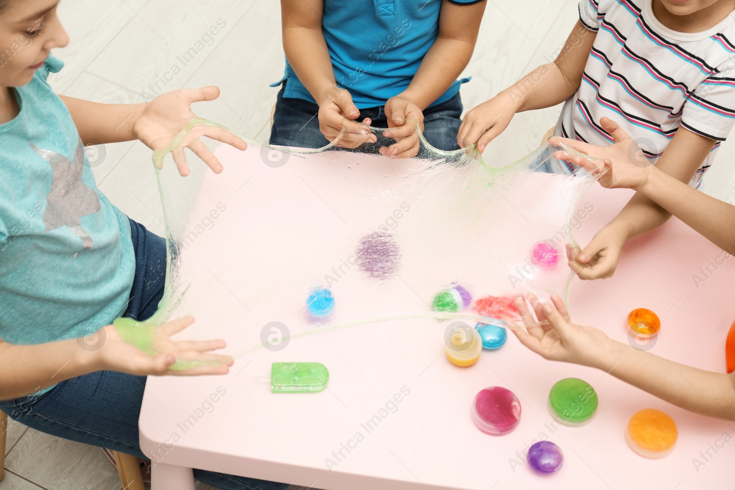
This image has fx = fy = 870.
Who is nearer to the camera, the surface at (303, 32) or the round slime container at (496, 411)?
The round slime container at (496, 411).
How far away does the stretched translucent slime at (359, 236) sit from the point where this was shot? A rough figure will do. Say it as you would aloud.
One hundred ten centimetres.
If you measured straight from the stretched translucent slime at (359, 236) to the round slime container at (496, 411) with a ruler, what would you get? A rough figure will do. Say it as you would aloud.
Twenty-eight centimetres.
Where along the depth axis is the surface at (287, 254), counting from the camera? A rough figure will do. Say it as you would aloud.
One hundred eight centimetres.
